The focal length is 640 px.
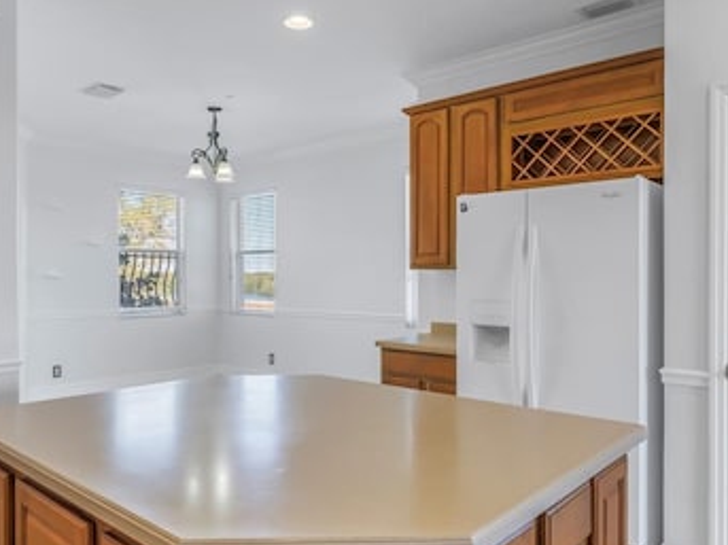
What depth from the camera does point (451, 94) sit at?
4246mm

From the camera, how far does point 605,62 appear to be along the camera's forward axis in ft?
10.8

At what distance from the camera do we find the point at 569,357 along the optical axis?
117 inches

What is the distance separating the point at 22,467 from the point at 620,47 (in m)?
3.46

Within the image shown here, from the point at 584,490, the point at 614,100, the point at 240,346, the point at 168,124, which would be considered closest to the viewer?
the point at 584,490

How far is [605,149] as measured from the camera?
339 cm

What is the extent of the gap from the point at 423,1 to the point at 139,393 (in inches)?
93.6

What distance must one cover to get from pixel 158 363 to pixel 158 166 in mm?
2230

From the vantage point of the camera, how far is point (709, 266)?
8.66 ft

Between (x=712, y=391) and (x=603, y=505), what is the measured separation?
4.72ft

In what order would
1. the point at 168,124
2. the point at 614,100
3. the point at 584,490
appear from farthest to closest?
the point at 168,124, the point at 614,100, the point at 584,490

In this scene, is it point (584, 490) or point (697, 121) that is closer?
point (584, 490)

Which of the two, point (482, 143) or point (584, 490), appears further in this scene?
point (482, 143)

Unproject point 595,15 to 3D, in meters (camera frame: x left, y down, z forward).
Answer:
(-1.20, -1.32, 3.47)

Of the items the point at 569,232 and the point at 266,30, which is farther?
the point at 266,30

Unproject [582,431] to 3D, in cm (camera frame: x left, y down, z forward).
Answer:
(-55, 40, 162)

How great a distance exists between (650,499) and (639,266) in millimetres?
1024

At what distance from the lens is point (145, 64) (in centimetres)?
419

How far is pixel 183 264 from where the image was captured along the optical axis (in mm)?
7526

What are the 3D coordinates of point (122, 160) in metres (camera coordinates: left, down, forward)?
(2.60, -1.19, 6.91)

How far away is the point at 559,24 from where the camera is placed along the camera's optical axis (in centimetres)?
358

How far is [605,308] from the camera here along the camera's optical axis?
114 inches

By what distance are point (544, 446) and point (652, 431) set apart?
169 centimetres
